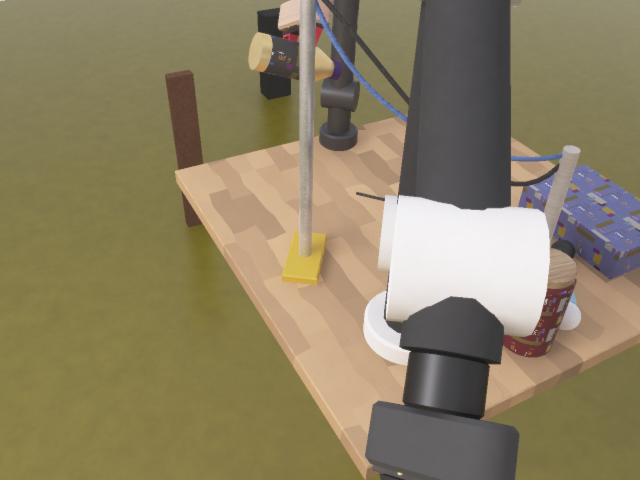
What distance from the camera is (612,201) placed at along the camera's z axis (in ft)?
3.567

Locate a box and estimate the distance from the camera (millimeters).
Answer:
[594, 220], 1042 millimeters

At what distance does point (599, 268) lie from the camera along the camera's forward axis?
1.024 meters

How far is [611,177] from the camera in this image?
8.999ft

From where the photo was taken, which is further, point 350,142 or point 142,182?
point 142,182

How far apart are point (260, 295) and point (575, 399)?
4.066ft

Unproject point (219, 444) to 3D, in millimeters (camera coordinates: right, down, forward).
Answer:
(-270, 549, 1654)

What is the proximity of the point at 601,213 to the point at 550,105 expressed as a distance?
2447 mm

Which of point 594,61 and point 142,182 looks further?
point 594,61

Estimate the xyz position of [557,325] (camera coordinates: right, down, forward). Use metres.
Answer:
(0.324, 0.117, 0.841)

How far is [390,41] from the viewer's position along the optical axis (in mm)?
3955

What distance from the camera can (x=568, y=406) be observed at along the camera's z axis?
177.6 cm

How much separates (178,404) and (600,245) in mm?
1226

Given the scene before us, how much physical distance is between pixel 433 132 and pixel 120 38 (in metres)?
3.846

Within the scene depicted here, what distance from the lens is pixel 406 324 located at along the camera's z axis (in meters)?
0.459

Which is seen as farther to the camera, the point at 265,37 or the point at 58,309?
the point at 58,309

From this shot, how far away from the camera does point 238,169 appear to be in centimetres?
124.8

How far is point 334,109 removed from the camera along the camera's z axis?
1.271 meters
